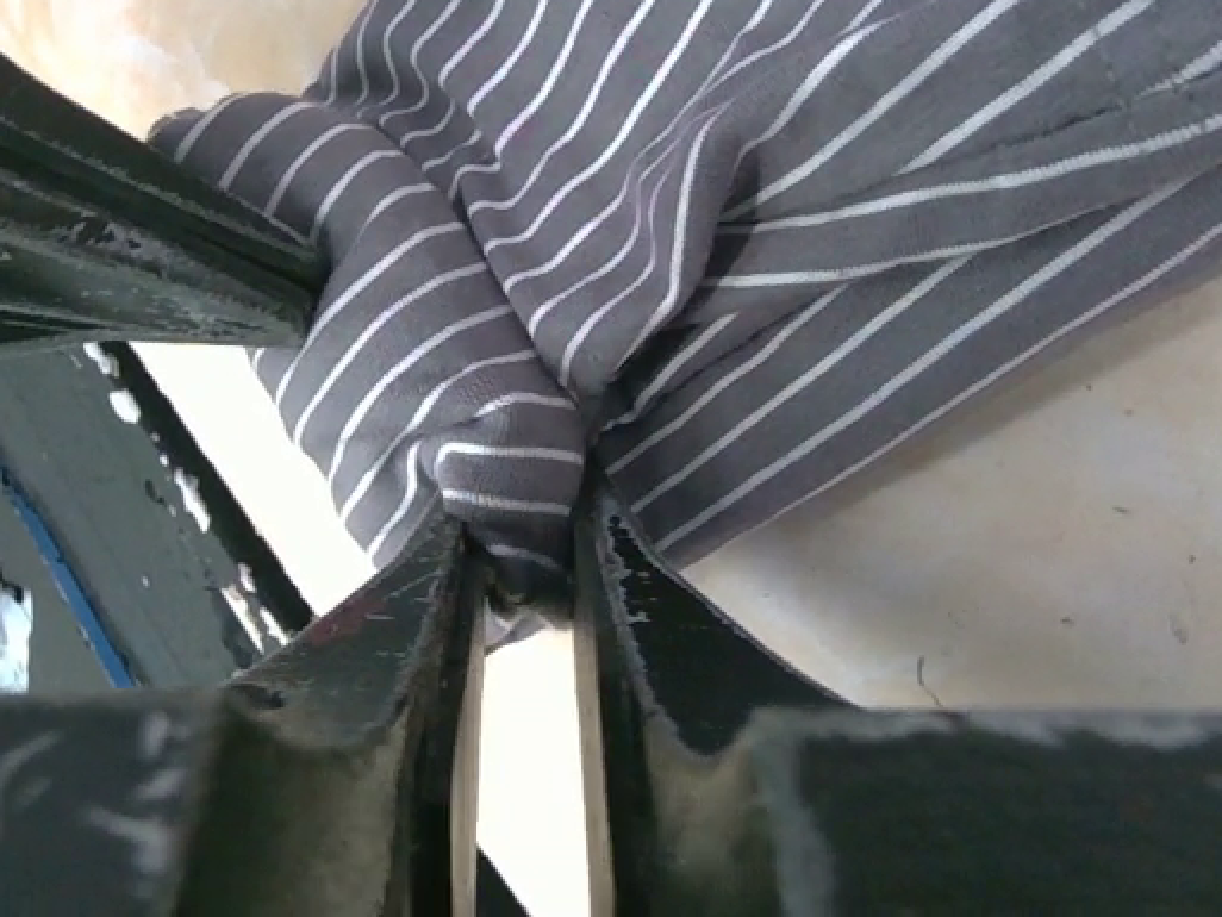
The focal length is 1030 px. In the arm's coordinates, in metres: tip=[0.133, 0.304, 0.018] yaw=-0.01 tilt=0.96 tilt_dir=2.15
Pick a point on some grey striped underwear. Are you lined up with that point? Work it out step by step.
Grey striped underwear: at (851, 70)
Where the gripper would land if it went straight down: (585, 479)
Gap right in the image ≈ 0.052 m
Gap up in the image ≈ 0.054 m
Image right, in the arm's axes = (cos(yaw), sin(yaw)) = (cos(-0.01), sin(-0.01)) = (1.000, -0.010)
Image up, in the arm's axes = (-sin(yaw), cos(yaw)) = (0.010, 1.000)
Move = gap right · image right + gap up · image up = 0.052 · (1.000, -0.010) + 0.054 · (0.010, 1.000) = (0.053, 0.053) m
Goal = tip + move = (0.133, 0.304) + (0.053, 0.053) = (0.186, 0.357) m
Length of the move = √(0.053² + 0.053²) = 0.075 m
Lined up (within 0.02 m)? 0.075 ≥ 0.02, so no
